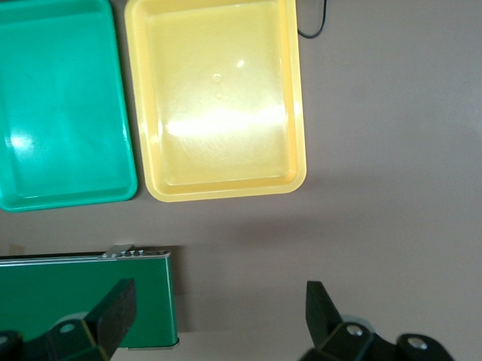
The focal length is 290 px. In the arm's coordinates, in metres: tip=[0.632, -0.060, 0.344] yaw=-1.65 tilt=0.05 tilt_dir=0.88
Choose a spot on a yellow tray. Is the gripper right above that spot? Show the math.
Yellow tray: pixel (215, 63)
Where the gripper would land: (243, 199)
Error right in the picture ≈ -0.044 m
Error up in the picture ≈ 0.227 m
Picture right, in the arm's axes = (cos(yaw), sin(yaw)) = (cos(-1.65), sin(-1.65)) = (-0.079, -0.997)
Picture up, in the arm's axes = (-sin(yaw), cos(yaw)) = (0.997, -0.079)
Move = error right · picture right + error up · picture up = -0.044 · (-0.079, -0.997) + 0.227 · (0.997, -0.079) = (0.230, 0.026) m
New position = tip + move = (0.632, -0.060) + (0.230, 0.026) = (0.862, -0.034) m
Length of the move = √(0.230² + 0.026²) = 0.231 m
Lined up (within 0.02 m)? 0.231 ≥ 0.02, so no
